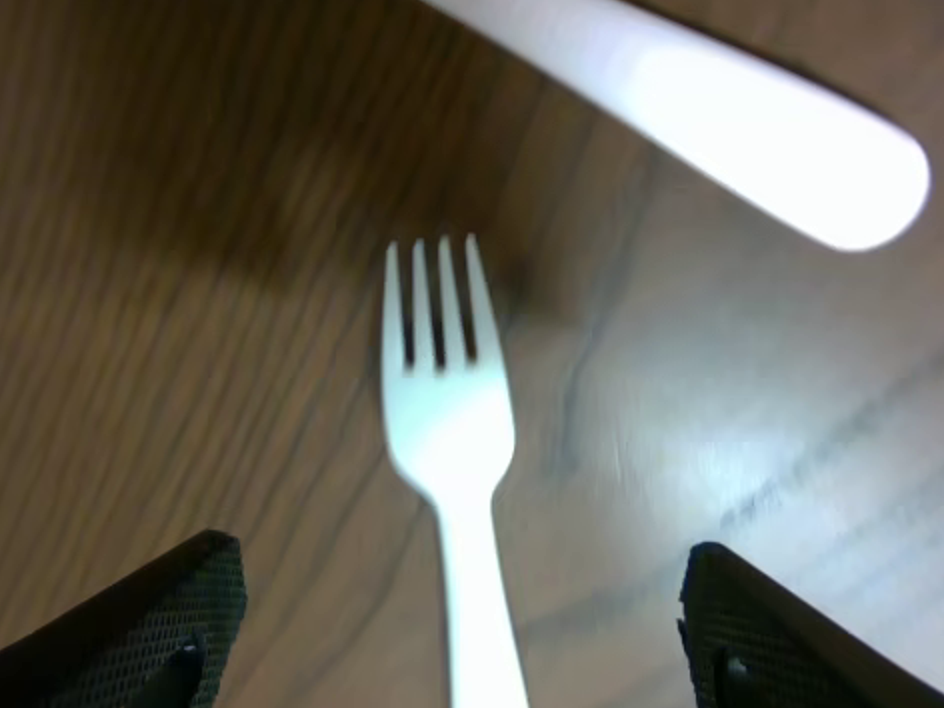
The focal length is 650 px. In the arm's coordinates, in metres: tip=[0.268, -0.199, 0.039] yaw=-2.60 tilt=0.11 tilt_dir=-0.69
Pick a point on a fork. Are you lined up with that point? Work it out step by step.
Fork: pixel (449, 407)
Where the gripper would land: (466, 452)
Offset right in the picture ≈ -0.004 m
Offset up in the picture ≈ 0.009 m
Picture right, in the arm's axes = (cos(yaw), sin(yaw)) = (cos(-2.60), sin(-2.60)) = (-0.857, -0.516)
Picture up, in the arm's axes = (-sin(yaw), cos(yaw)) = (0.516, -0.857)
Move = offset right × picture right + offset up × picture up = -0.004 × (-0.857, -0.516) + 0.009 × (0.516, -0.857) = (0.008, -0.006) m
Target = tip + move = (0.268, -0.199) + (0.008, -0.006) = (0.276, -0.205) m
Distance to move = √(0.008² + (-0.006)²) = 0.010 m
Lined up (within 0.02 m)? 0.010 < 0.02, so yes
